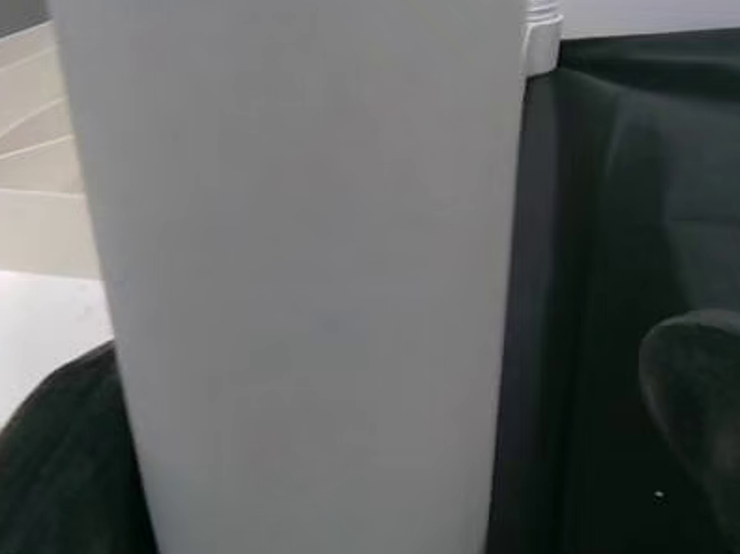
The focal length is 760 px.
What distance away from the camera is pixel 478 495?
7.5cm

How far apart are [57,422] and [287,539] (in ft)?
0.074

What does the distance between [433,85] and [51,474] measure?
0.043 m

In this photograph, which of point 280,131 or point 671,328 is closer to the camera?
point 280,131

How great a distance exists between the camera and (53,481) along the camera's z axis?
0.061 metres

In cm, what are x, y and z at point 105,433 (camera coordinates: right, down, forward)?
(-2.3, 1.4, 6.7)

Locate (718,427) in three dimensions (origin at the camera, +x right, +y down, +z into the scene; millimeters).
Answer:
(37, 16, 80)

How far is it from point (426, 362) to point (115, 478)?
29mm

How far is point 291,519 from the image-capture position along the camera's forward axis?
0.210 ft

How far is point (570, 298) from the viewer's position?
0.782 feet

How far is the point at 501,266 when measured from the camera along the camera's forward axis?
0.223 ft

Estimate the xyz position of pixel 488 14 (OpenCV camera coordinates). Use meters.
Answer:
(0.009, -0.019, 0.055)

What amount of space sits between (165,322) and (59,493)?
0.053 feet

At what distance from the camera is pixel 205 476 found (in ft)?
0.210

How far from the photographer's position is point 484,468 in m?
0.075

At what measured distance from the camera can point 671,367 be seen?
88 mm

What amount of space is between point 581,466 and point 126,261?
139 millimetres

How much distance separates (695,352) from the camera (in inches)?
3.32

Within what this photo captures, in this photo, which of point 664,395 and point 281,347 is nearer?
point 281,347

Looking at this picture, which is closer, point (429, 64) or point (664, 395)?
point (429, 64)
